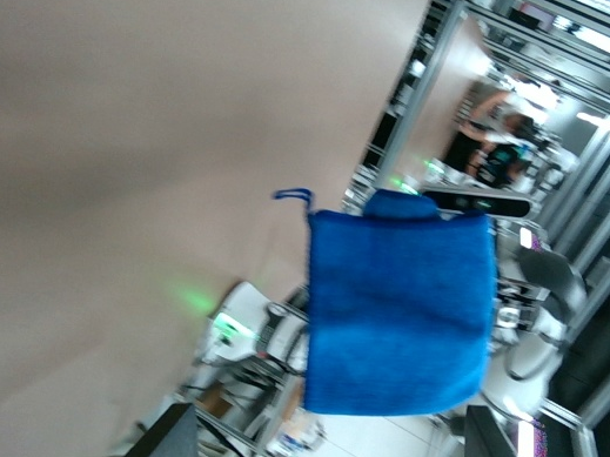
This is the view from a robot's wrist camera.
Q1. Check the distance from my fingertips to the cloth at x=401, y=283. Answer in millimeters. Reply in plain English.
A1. The cloth at x=401, y=283 is located 169mm from the end effector's fingertips.

